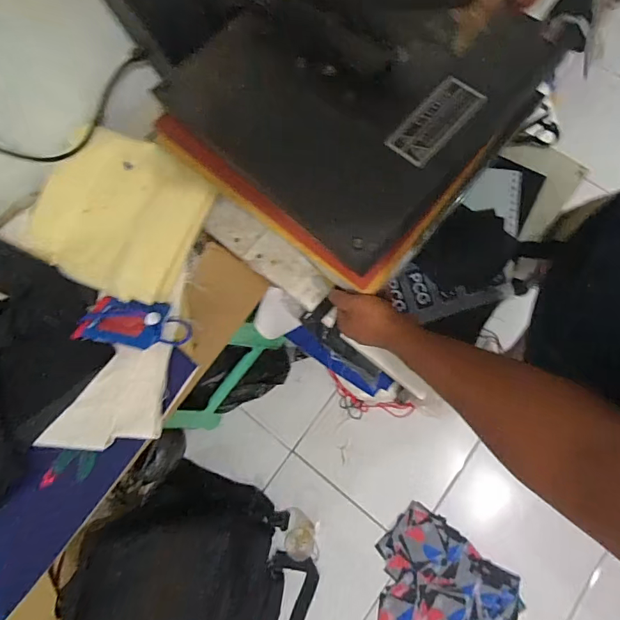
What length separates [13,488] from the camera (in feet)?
2.432

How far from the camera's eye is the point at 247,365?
3.840 feet

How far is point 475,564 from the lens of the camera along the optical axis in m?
1.095

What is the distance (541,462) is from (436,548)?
0.951 m

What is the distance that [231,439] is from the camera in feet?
4.028

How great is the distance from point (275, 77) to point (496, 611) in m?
1.279

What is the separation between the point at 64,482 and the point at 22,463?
0.228ft

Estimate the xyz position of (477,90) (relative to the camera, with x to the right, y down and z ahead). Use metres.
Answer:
(0.194, -0.255, 0.441)

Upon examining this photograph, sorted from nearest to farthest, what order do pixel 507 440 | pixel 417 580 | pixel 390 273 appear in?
pixel 507 440 < pixel 390 273 < pixel 417 580

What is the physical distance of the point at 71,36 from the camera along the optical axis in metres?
0.621

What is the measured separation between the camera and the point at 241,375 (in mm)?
1186

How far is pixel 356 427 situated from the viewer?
121.4 centimetres

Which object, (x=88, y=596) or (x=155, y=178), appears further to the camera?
(x=88, y=596)

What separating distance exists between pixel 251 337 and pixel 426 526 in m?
0.675

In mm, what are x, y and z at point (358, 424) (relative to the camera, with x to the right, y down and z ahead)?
(144, 319, 1214)

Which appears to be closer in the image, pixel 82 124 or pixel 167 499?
pixel 82 124

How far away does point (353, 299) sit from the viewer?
521mm

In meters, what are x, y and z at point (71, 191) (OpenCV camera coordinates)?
(-0.383, -0.197, 0.707)

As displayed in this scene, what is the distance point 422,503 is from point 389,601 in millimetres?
236

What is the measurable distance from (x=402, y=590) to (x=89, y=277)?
104.1 centimetres

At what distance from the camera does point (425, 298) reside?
62.2cm

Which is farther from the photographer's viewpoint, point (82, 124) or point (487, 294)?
point (82, 124)

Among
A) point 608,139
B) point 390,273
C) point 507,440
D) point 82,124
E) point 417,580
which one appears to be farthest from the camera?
point 608,139
